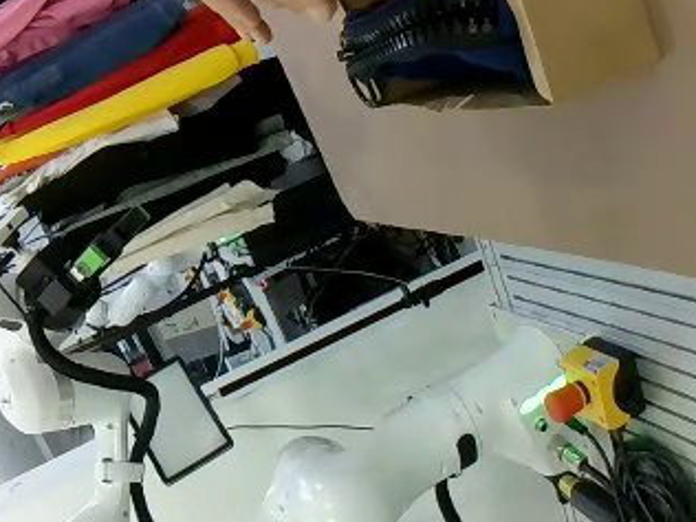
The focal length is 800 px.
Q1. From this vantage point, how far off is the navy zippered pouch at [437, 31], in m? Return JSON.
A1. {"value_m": 0.421}

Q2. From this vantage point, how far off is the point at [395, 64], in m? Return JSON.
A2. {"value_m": 0.494}

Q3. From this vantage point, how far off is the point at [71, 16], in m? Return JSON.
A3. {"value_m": 1.982}

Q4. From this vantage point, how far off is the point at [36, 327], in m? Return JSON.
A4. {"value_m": 0.856}

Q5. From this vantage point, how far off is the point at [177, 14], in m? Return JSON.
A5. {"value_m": 1.939}

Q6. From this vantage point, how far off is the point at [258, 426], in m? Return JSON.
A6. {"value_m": 1.230}

